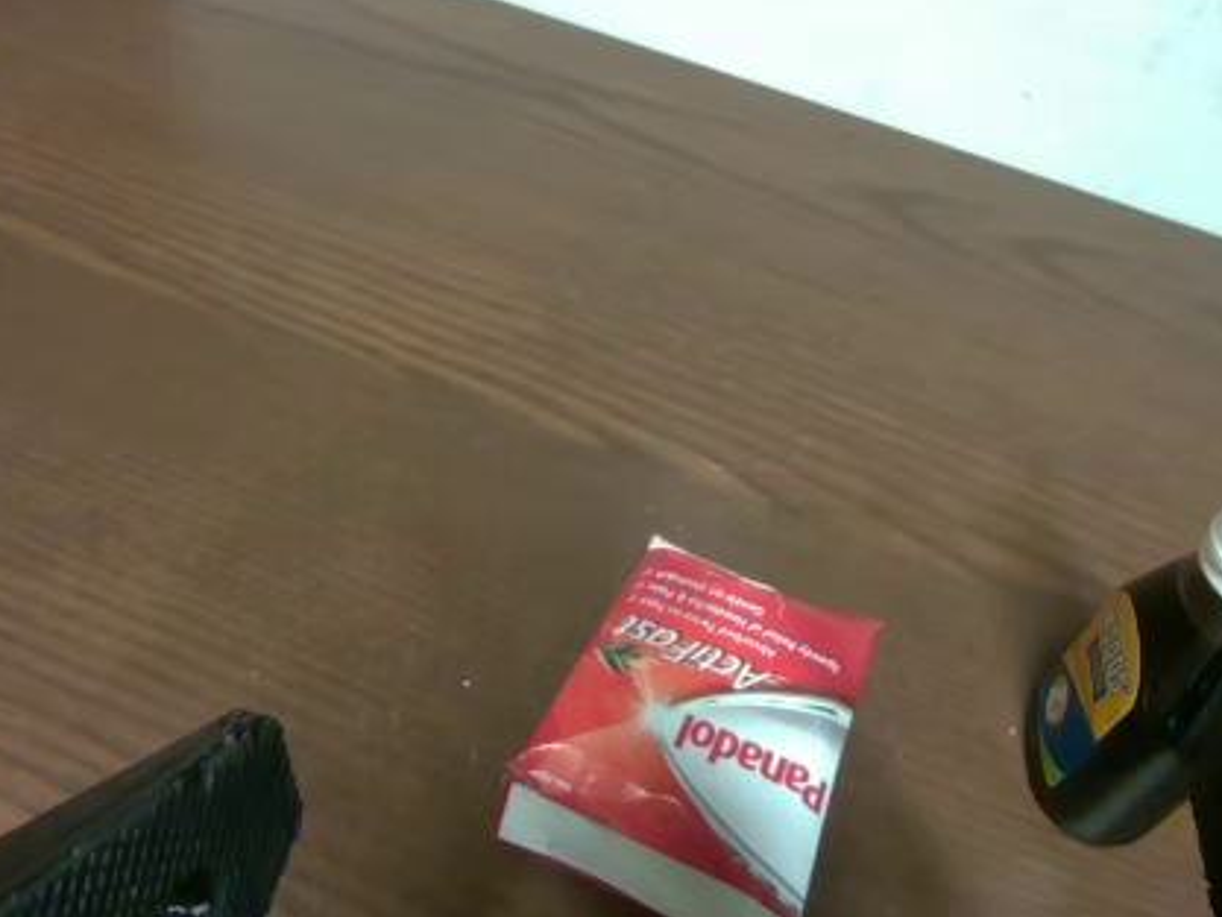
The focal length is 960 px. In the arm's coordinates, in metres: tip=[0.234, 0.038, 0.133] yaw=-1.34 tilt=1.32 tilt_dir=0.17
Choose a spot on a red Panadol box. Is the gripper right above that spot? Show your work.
Red Panadol box: at (672, 774)
Spot straight below the gripper: below the picture
Offset right in the picture ≈ 0.016 m
Offset up in the picture ≈ 0.061 m
Picture right, in the arm's axes = (cos(yaw), sin(yaw)) = (cos(-1.34), sin(-1.34)) = (0.229, -0.973)
Picture up, in the arm's axes = (-sin(yaw), cos(yaw)) = (0.973, 0.229)
Move = offset right × picture right + offset up × picture up = 0.016 × (0.229, -0.973) + 0.061 × (0.973, 0.229) = (0.063, -0.002) m
New position = tip + move = (0.234, 0.038) + (0.063, -0.002) = (0.297, 0.036) m
Distance to move = √(0.063² + (-0.002)²) = 0.063 m
Lined up (within 0.02 m)? 0.063 ≥ 0.02, so no
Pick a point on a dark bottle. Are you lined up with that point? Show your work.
Dark bottle: at (1179, 651)
Spot straight below the gripper: below the picture
Offset right in the picture ≈ 0.129 m
Offset up in the picture ≈ 0.084 m
Picture right, in the arm's axes = (cos(yaw), sin(yaw)) = (cos(-1.34), sin(-1.34)) = (0.229, -0.973)
Picture up, in the arm's axes = (-sin(yaw), cos(yaw)) = (0.973, 0.229)
Move = offset right × picture right + offset up × picture up = 0.129 × (0.229, -0.973) + 0.084 × (0.973, 0.229) = (0.111, -0.106) m
New position = tip + move = (0.234, 0.038) + (0.111, -0.106) = (0.345, -0.068) m
Distance to move = √(0.111² + (-0.106)²) = 0.153 m
Lined up (within 0.02 m)? 0.153 ≥ 0.02, so no
